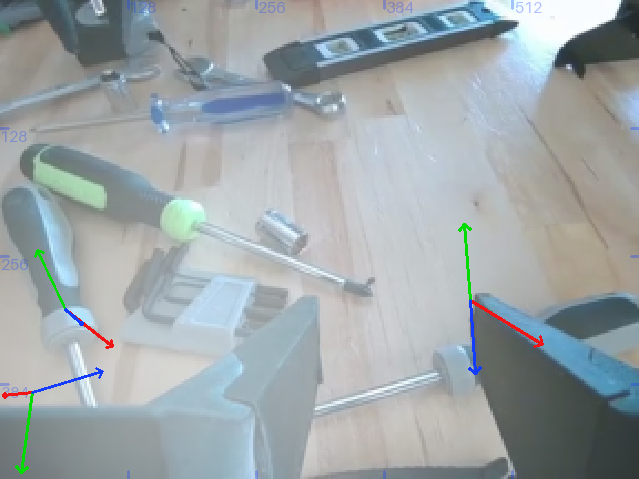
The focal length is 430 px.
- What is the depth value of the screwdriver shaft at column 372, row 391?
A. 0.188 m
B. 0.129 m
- A.
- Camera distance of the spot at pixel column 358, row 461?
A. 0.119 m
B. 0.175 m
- B.
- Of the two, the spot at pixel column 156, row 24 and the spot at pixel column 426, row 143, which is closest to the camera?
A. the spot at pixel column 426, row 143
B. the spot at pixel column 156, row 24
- A.
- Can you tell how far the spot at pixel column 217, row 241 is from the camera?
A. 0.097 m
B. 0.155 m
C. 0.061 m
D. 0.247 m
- D.
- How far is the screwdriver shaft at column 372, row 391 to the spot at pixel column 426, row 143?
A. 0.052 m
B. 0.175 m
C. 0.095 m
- B.
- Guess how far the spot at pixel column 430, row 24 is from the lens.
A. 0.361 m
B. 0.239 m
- A.
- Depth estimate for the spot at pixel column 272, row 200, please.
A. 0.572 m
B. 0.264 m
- B.
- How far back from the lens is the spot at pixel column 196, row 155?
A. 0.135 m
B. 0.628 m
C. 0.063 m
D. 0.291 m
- D.
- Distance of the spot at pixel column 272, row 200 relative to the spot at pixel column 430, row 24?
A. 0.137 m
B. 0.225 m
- B.
